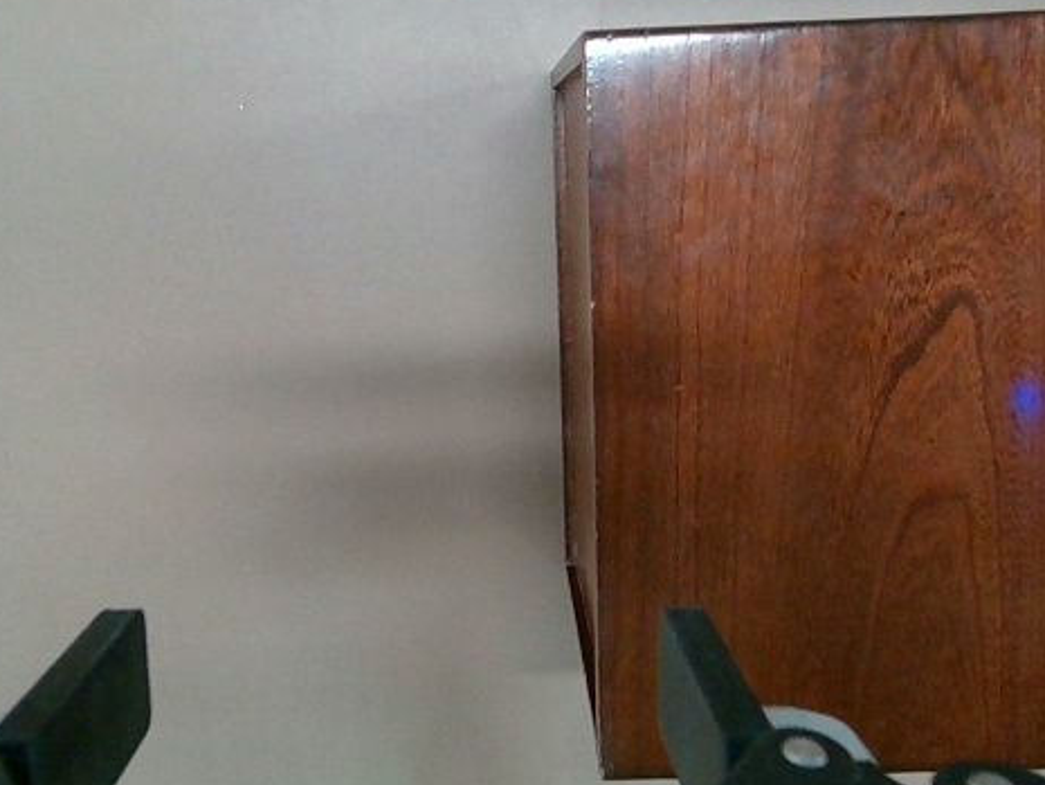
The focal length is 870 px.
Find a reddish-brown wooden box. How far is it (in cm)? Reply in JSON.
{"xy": [864, 250], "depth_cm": 36.3}
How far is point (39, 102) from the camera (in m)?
0.57
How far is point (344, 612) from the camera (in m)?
0.62
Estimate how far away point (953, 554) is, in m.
0.39
